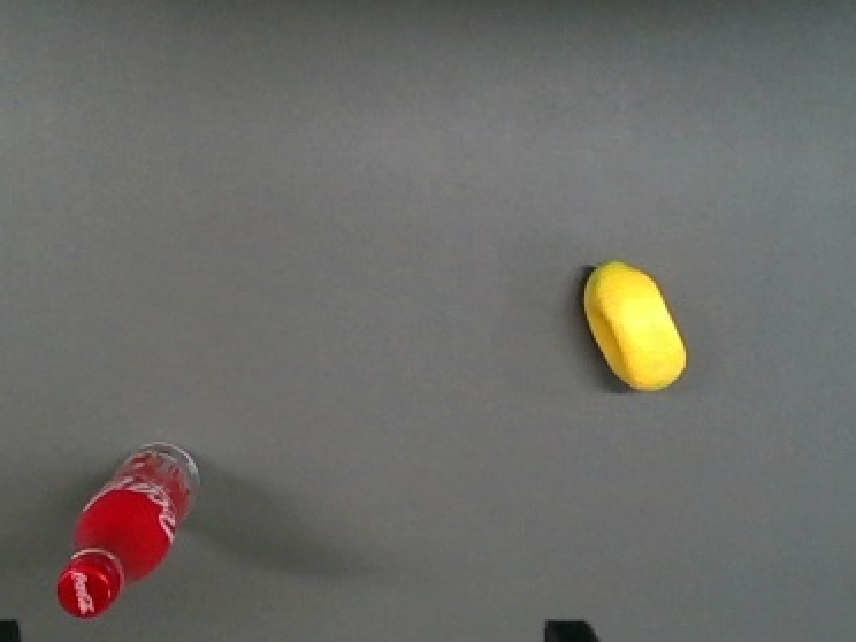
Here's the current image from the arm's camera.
[request] gripper aperture needed for the yellow fruit at (627, 311)? Use a full sentence.
[reply] In reality, the yellow fruit at (627, 311) is 49 millimeters wide.
[request] So how long's the yellow fruit at (627, 311)? Use a full sentence.
[reply] The object referred to as the yellow fruit at (627, 311) is roughly 84 millimeters long.
[request] Taking depth into account, what's the distance between the yellow fruit at (627, 311) and the small red bottle at (125, 530)? Use a full sentence.
[reply] The real-world distance between the yellow fruit at (627, 311) and the small red bottle at (125, 530) is approximately 323 millimeters.
[request] What is the depth value of the small red bottle at (125, 530)? Use a full sentence.
[reply] The small red bottle at (125, 530) has a depth from the camera of 471 millimeters.
